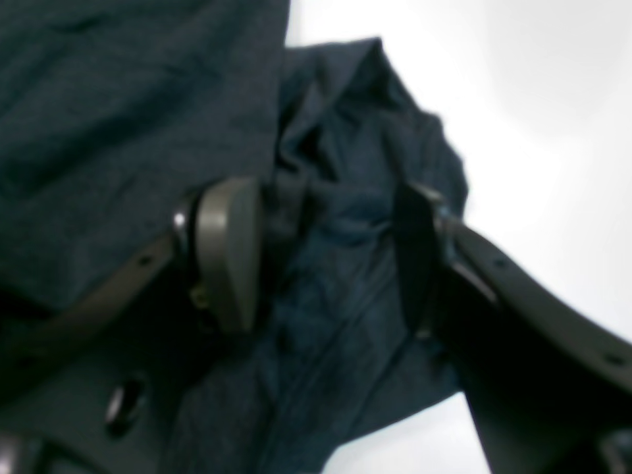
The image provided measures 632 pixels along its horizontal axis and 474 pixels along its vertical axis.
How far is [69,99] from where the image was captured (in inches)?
4.67

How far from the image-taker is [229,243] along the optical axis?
83 mm

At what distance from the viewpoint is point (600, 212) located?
18.0cm

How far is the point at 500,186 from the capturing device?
0.558 feet

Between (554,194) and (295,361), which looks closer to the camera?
(295,361)

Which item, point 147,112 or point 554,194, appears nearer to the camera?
point 147,112

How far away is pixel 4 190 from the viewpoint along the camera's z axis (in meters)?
0.113

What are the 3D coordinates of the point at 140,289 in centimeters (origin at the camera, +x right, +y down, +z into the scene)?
(-3.4, 1.0, 7.1)

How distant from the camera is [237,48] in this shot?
0.140 meters

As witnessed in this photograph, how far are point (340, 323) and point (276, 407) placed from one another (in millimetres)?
36

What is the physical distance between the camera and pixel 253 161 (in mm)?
131

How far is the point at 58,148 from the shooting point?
0.378 ft

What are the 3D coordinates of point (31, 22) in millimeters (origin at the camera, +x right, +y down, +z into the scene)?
(-94, -71, 120)

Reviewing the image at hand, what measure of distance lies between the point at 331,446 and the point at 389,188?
3.90 inches

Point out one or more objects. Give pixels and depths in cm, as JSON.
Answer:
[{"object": "T-shirt", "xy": [67, 118], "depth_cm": 11.7}]

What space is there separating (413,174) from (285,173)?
2.16 inches

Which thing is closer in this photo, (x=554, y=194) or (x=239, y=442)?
(x=239, y=442)

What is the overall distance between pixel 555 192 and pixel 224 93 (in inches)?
6.38
